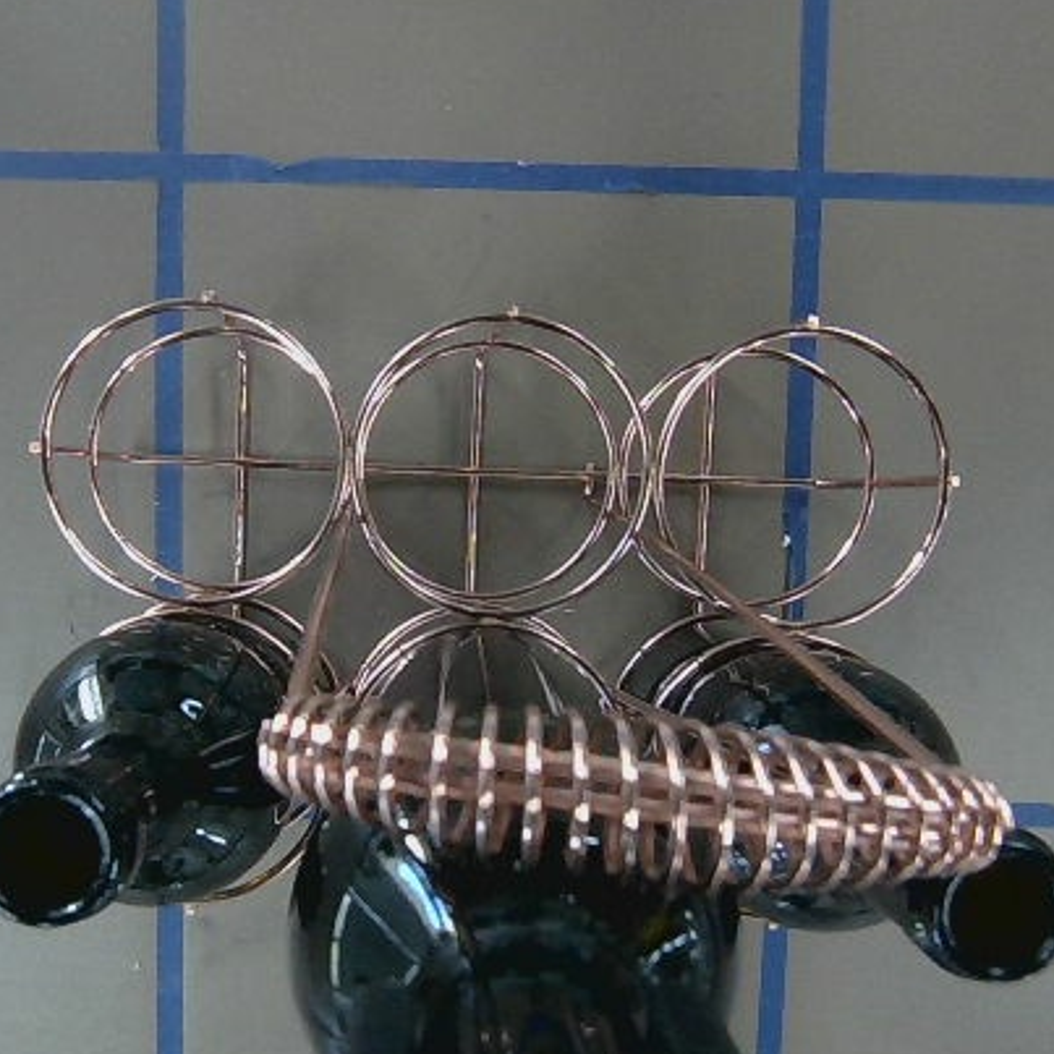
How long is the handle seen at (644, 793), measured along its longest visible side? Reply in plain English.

The true length of the handle seen at (644, 793), not its pixel size, is 9.4 cm.

